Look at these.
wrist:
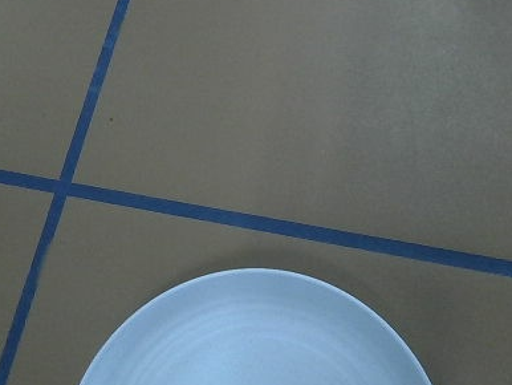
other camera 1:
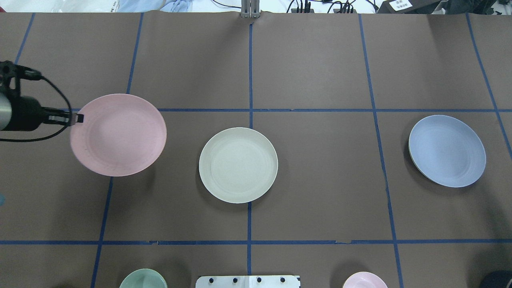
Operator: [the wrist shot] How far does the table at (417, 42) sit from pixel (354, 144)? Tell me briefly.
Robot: 8.6 cm
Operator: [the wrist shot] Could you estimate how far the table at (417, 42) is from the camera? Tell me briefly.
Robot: Depth: 43.0 cm.
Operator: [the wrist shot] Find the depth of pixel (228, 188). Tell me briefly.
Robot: Approximately 42.8 cm.
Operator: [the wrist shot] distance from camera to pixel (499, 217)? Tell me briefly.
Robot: The depth is 38.8 cm.
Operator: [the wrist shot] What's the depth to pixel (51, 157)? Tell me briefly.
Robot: The camera is 46.0 cm from pixel (51, 157).
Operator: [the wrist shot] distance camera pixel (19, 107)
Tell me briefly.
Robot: Roughly 47.7 cm.
